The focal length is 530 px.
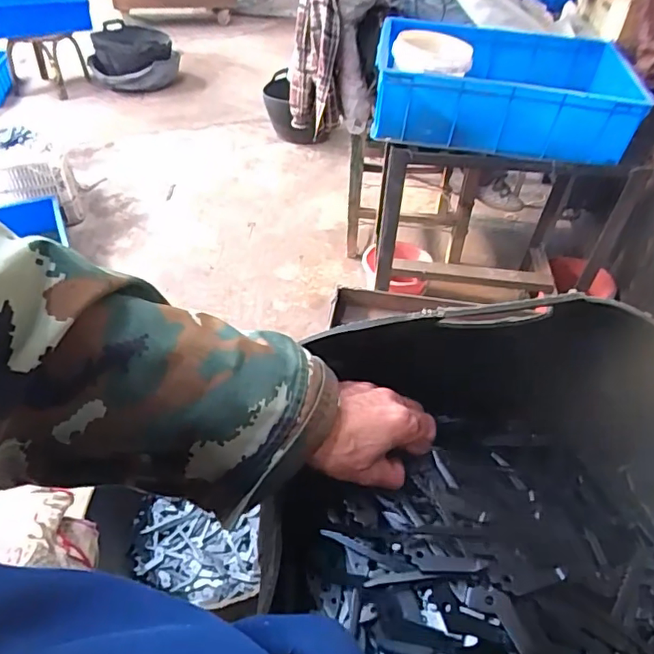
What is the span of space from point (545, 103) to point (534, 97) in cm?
2.5

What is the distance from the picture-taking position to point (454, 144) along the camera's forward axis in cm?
112.2

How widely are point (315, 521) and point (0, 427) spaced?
0.242 m

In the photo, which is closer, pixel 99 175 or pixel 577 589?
pixel 577 589

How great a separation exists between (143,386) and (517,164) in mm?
1032

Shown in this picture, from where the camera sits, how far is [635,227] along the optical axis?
1.532m

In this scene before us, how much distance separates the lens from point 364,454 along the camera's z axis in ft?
1.302

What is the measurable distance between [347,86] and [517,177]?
3.422ft

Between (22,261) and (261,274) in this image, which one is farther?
(261,274)

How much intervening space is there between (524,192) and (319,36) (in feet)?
4.342

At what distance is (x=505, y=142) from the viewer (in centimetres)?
112.8

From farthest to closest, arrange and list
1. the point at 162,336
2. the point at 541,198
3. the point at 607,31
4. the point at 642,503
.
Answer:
the point at 541,198 → the point at 607,31 → the point at 642,503 → the point at 162,336

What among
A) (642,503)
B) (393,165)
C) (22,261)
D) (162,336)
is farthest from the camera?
(393,165)

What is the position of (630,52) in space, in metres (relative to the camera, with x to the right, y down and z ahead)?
(0.730, -0.659, 1.300)

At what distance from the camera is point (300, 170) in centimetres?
252.2

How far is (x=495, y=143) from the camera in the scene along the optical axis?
3.772 feet

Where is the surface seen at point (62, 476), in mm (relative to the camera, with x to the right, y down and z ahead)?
(-175, 99, 351)

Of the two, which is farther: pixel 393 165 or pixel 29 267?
pixel 393 165

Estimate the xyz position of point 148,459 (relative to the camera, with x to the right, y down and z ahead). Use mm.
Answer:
(-118, 88, 352)

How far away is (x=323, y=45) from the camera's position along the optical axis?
141.7 cm

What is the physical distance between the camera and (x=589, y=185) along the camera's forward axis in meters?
1.618

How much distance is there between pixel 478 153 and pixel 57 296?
1.016 m

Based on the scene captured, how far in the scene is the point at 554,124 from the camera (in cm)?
106.9
